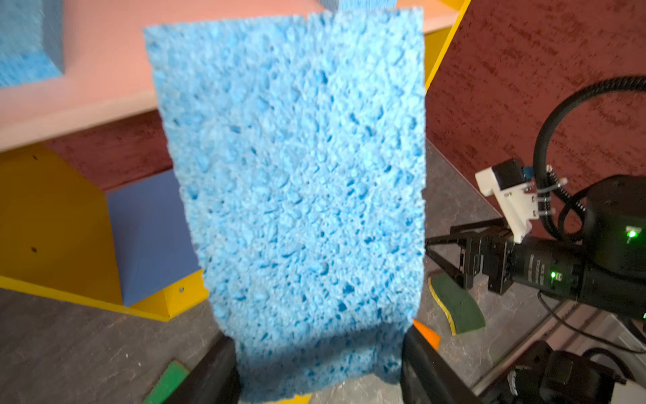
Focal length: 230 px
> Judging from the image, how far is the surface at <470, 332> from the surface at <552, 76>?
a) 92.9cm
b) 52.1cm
b)
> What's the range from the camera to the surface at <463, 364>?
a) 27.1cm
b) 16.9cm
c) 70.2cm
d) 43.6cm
d)
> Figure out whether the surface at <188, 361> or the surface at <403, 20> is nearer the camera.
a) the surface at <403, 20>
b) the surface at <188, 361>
a)
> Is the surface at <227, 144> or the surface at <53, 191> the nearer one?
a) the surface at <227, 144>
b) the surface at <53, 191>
a)
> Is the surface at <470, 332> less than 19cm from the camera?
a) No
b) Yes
a)
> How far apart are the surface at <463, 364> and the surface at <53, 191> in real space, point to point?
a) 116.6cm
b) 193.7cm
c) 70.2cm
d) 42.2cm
c)
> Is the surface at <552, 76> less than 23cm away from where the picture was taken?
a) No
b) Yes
a)
